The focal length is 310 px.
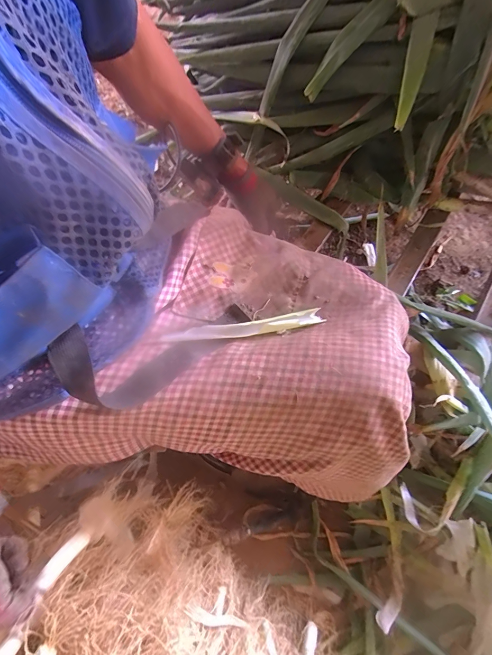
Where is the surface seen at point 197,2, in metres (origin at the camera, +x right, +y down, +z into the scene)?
(-0.095, -0.636, 0.603)

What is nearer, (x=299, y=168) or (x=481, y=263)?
(x=299, y=168)

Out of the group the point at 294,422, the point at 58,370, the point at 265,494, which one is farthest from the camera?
the point at 265,494

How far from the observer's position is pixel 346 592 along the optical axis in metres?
0.642

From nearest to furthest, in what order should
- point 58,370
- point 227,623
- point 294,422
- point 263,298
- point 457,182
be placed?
point 58,370, point 294,422, point 263,298, point 227,623, point 457,182

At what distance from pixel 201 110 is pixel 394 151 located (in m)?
0.340

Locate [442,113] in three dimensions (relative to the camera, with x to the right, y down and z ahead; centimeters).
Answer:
(28.9, -31.6, 45.5)

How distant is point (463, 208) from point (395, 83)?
0.270m

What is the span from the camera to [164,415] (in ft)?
1.019

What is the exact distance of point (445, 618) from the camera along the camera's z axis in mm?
618

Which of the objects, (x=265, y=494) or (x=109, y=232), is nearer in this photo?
(x=109, y=232)

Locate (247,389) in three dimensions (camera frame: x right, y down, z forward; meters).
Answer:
(0.001, 0.061, 0.307)

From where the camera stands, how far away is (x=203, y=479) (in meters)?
0.706

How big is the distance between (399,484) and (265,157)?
0.688 m

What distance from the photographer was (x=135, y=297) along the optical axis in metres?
0.298

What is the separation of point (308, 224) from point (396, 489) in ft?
2.352

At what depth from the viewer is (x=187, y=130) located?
422 millimetres

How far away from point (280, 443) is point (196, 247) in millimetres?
236

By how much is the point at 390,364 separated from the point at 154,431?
0.252 metres

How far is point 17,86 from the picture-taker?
0.144 metres

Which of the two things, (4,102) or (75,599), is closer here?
(4,102)

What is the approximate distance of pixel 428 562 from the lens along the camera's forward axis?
2.074 feet

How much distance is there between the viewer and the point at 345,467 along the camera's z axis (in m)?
0.353
